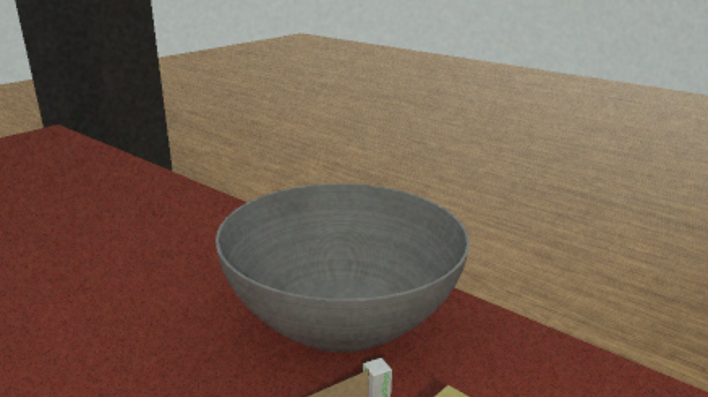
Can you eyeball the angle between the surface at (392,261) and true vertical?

Around 41°

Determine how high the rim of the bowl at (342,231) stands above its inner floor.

Around 81 millimeters

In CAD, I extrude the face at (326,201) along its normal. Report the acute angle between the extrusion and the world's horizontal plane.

Around 14°

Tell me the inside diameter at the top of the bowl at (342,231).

Around 206 millimeters

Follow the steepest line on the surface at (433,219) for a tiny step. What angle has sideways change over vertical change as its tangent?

Around 12°

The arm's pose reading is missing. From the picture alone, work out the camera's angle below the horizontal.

Around 24°

